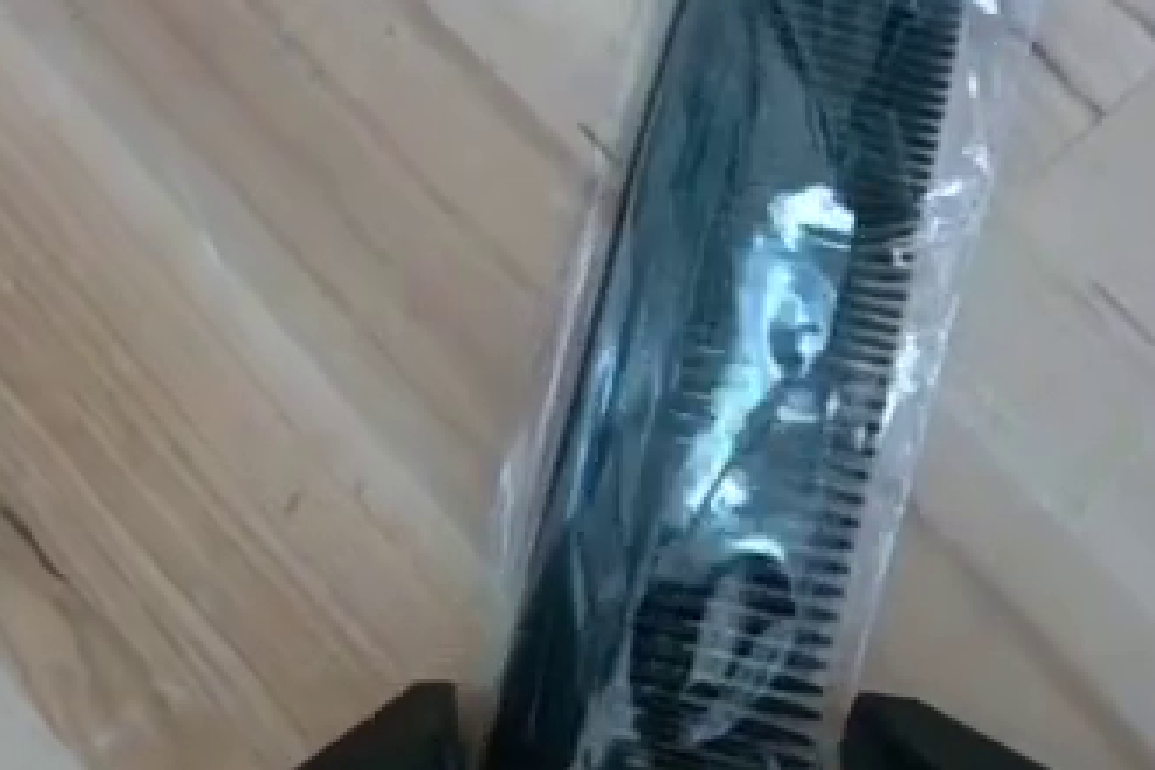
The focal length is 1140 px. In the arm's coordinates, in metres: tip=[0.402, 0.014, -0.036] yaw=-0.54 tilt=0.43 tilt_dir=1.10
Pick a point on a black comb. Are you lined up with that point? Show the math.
Black comb: pixel (656, 747)
Going straight down, the gripper lands at: (656, 729)
Gap right in the picture ≈ -0.002 m
Gap up in the picture ≈ 0.001 m
Picture right, in the arm's axes = (cos(yaw), sin(yaw)) = (cos(-0.54), sin(-0.54)) = (0.858, -0.514)
Picture up, in the arm's axes = (-sin(yaw), cos(yaw)) = (0.514, 0.858)
Move = gap right · picture right + gap up · picture up = -0.002 · (0.858, -0.514) + 0.001 · (0.514, 0.858) = (-0.001, 0.002) m
Goal = tip + move = (0.402, 0.014) + (-0.001, 0.002) = (0.401, 0.016) m
Distance to move = √((-0.001)² + 0.002²) = 0.002 m
Lined up (within 0.02 m)? 0.002 < 0.02, so yes
